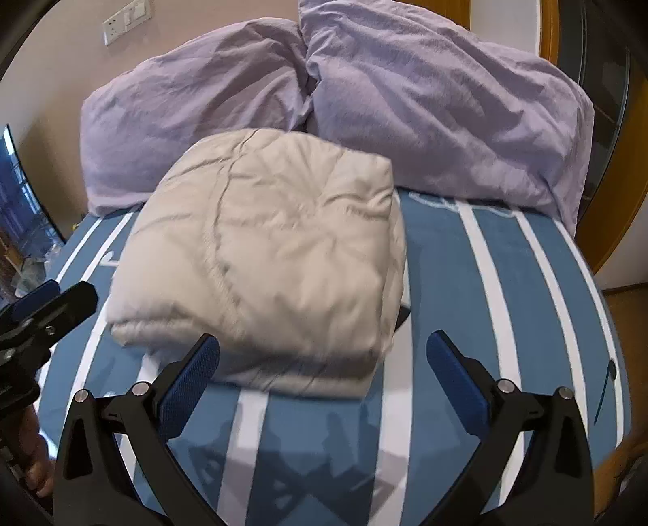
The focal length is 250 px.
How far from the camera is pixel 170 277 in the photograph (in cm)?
14.8

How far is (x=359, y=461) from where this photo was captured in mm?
163

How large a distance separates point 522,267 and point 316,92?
0.416m

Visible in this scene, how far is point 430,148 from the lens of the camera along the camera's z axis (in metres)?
0.320

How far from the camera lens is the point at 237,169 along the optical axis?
0.217m

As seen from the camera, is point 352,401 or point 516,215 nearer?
point 352,401

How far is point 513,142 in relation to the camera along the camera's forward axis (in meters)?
0.292

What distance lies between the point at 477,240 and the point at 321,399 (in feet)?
0.988

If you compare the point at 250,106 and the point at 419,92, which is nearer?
the point at 419,92

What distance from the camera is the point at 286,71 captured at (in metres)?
0.334

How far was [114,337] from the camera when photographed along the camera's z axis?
15.4 centimetres

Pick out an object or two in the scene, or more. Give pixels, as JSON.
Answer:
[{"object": "wall socket plate", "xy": [123, 20]}]

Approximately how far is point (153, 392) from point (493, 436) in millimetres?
106

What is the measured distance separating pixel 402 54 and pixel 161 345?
439mm

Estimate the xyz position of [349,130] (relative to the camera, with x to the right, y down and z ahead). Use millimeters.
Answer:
(38, -201, 340)

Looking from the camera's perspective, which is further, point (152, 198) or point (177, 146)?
point (177, 146)

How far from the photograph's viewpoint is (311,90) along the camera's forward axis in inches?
14.20

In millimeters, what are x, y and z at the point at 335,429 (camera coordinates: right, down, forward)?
(10, 146, 184)
